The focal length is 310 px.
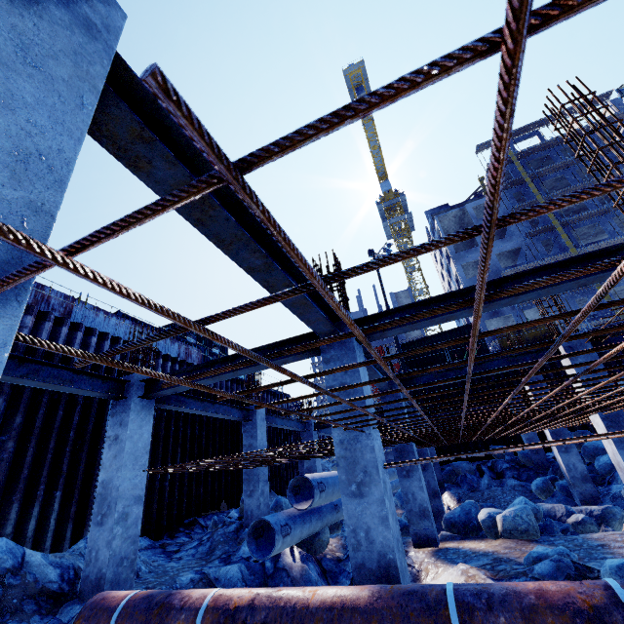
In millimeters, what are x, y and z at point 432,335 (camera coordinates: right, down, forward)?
(9015, 1788, 23359)

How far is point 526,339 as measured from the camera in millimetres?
21219

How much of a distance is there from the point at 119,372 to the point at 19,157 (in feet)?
42.2

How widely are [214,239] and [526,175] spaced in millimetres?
47490

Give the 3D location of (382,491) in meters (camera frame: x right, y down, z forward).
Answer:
(0.95, 2.43, 4.21)

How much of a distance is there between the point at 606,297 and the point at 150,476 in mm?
39305

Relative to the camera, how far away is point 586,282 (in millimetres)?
4488

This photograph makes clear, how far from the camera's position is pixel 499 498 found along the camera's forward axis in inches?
523

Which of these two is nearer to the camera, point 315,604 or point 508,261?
point 315,604

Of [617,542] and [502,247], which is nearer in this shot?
[617,542]

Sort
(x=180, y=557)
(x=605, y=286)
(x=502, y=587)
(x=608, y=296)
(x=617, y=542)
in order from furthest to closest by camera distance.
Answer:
(x=608, y=296) → (x=180, y=557) → (x=617, y=542) → (x=502, y=587) → (x=605, y=286)

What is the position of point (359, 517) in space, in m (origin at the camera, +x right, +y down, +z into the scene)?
(0.64, 2.76, 4.20)

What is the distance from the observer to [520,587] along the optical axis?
2.72m

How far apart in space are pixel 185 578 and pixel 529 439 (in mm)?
16281

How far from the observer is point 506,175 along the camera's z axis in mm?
43750

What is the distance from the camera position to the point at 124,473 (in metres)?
6.11

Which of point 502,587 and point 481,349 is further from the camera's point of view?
point 481,349

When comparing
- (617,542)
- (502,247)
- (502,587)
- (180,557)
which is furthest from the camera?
(502,247)

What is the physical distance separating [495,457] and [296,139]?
849 inches

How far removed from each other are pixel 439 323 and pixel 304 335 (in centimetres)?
237

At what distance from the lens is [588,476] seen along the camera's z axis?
10719mm

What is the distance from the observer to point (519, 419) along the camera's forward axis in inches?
259

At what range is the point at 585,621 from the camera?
93.0 inches
